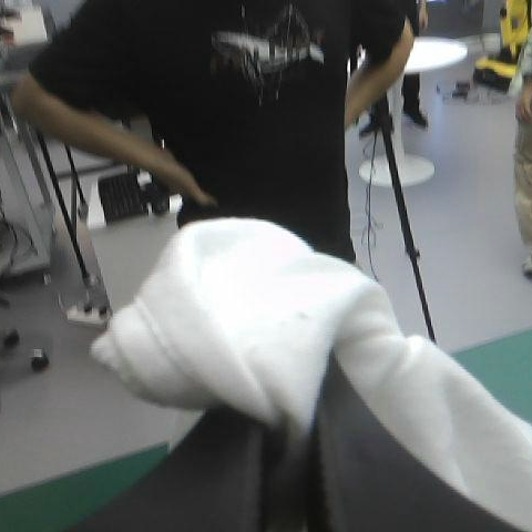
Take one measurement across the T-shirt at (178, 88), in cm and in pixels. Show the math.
Physical size ≈ 52.2 cm
Edge pixels: (37, 59), (343, 124)
Size in the image = √((343 - 37)² + (124 - 59)²) = 313 px
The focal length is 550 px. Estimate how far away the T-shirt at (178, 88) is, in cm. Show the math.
Distance = focal length × physical size / size in the image = 550 × 52.2 / 313 = 91.7 cm
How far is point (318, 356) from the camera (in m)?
0.095
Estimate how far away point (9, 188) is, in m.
2.830
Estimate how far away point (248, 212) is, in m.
1.029
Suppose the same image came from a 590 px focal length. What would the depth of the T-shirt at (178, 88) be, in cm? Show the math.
Distance = focal length × physical size / size in the image = 590 × 52.2 / 313 = 98.4 cm
